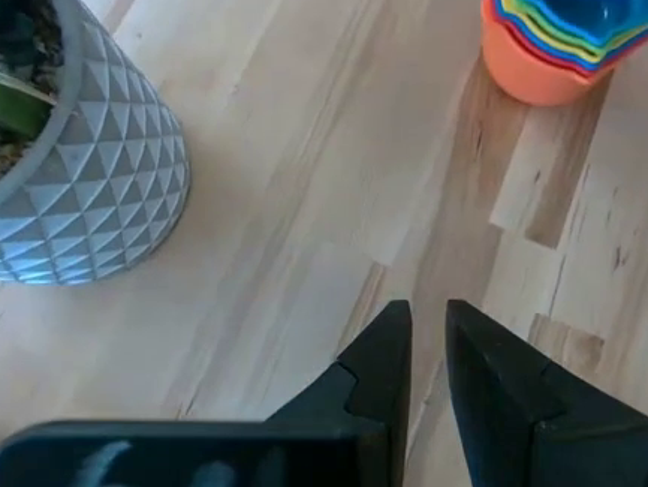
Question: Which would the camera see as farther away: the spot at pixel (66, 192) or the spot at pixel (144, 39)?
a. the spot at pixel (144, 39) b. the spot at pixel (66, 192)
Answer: a.

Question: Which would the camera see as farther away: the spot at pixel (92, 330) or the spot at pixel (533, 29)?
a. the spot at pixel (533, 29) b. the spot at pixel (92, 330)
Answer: b.

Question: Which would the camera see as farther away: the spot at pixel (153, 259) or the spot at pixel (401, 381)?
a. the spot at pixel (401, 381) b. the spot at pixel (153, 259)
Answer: b.

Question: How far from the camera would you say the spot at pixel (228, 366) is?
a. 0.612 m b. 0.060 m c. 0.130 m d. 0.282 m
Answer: d.

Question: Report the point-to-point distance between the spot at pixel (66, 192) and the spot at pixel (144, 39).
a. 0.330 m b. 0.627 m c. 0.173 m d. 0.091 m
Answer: c.

